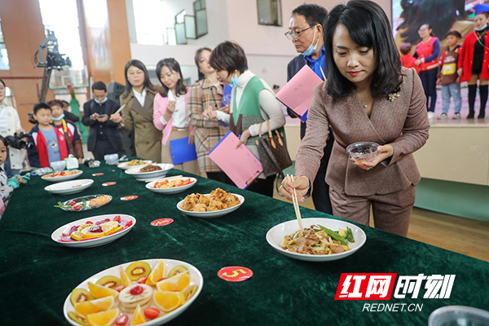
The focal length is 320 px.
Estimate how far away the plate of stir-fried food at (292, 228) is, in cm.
84.1
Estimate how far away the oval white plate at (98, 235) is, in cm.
96.4
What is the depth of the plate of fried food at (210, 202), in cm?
116.0
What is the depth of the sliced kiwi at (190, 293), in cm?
62.7
